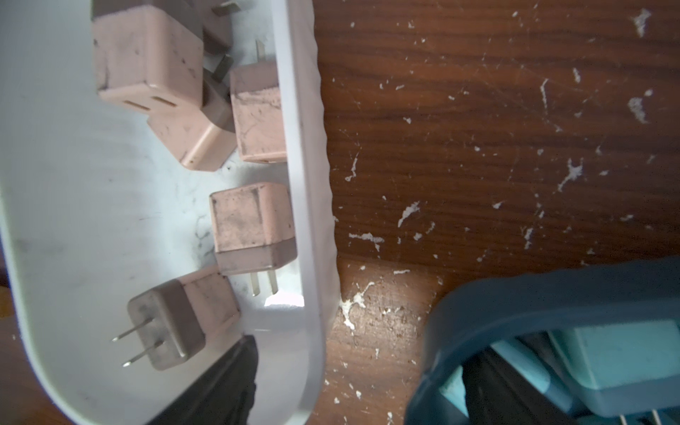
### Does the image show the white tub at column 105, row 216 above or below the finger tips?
above

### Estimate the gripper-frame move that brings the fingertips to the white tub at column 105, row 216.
left: 15.5 centimeters, up: 2.1 centimeters, forward: 6.8 centimeters

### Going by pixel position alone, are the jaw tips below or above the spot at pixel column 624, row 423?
above

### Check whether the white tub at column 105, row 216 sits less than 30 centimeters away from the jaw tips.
yep

